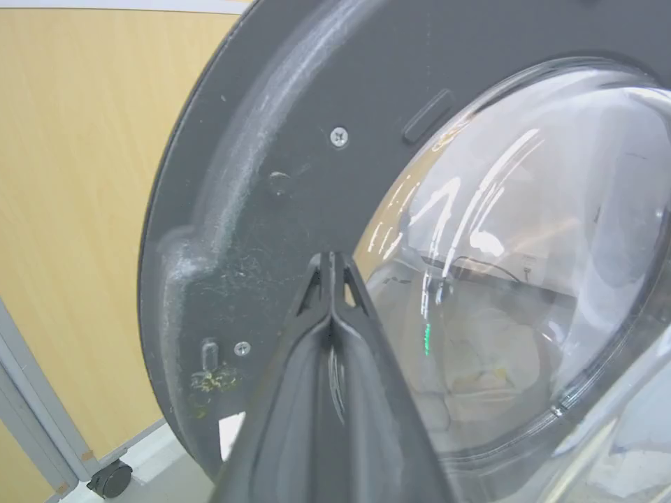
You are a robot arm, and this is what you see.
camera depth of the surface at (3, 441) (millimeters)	417
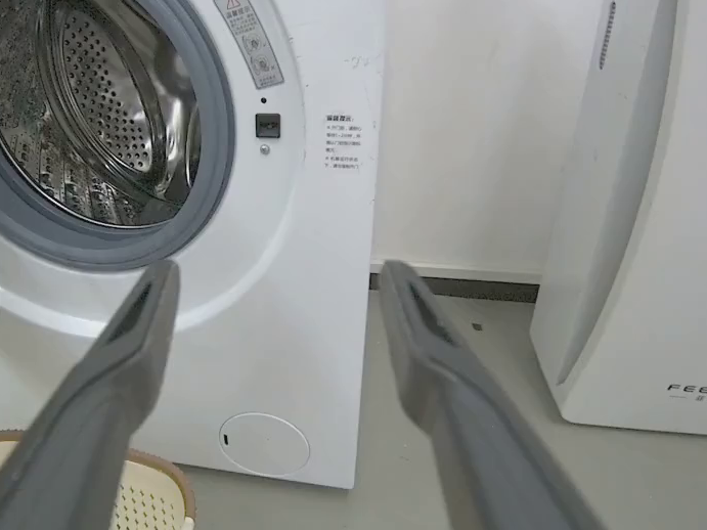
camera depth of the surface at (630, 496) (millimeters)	699
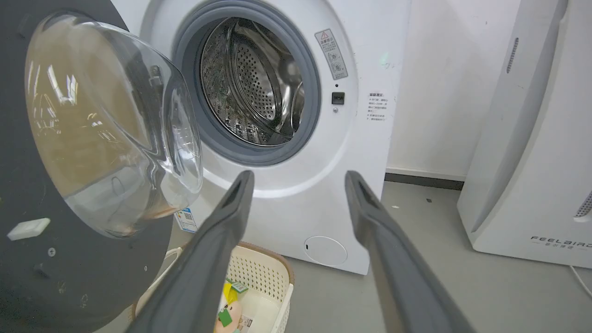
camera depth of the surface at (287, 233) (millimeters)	595
